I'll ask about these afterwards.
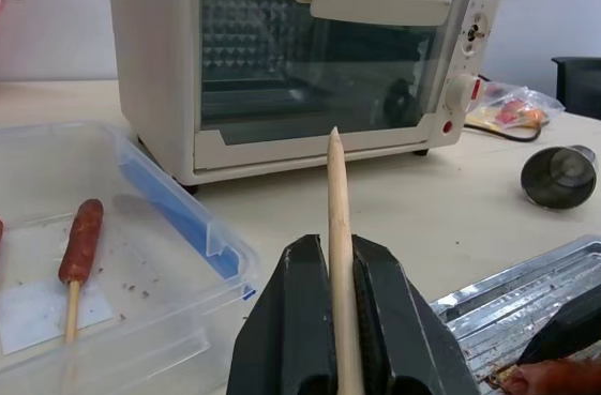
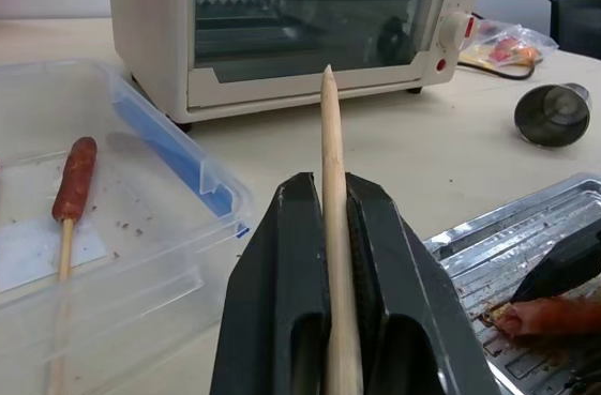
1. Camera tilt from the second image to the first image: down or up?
up
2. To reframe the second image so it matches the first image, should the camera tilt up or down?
up
